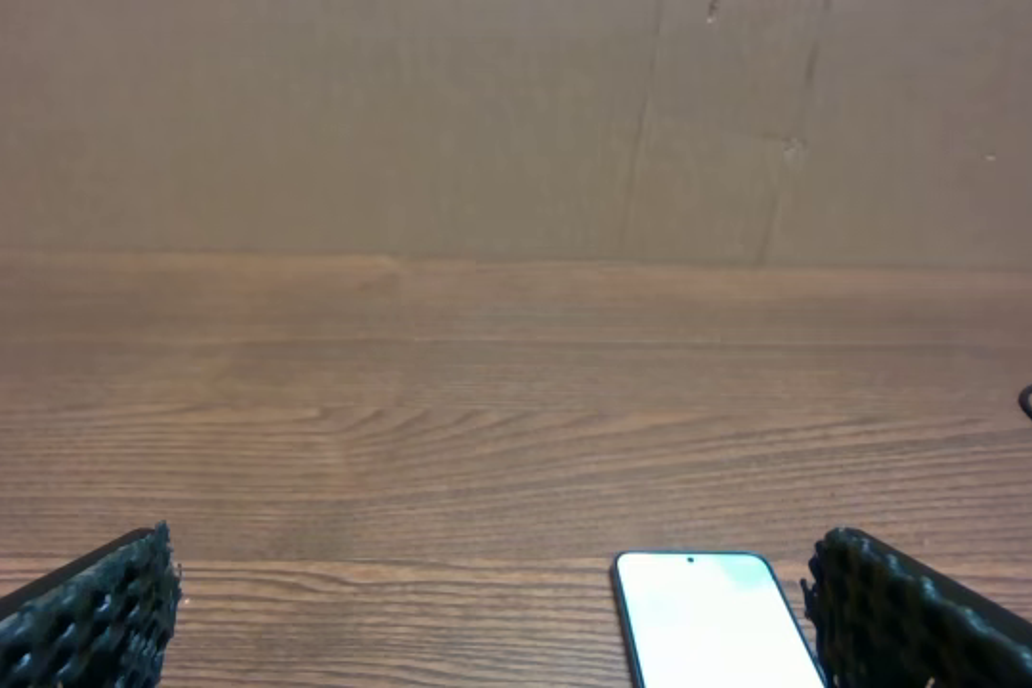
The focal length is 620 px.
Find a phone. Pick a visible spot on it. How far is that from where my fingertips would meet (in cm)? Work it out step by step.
Where the fingertips would meet: at (471, 564), depth ≈ 9.5 cm
Phone: at (708, 620), depth ≈ 27.0 cm
Forward = object depth − fingertip depth = 27.0 − 9.5 = 17.5 cm
Right of the fingertips ≈ 10.2 cm
Down from the fingertips ≈ 8.7 cm
Straight-line distance = √(forward² + right² + down²) = √(17.5² + 10.2² + 8.7²) = 22.0 cm
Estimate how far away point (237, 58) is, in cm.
53.1
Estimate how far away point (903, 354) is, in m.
0.484
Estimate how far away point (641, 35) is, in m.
0.531
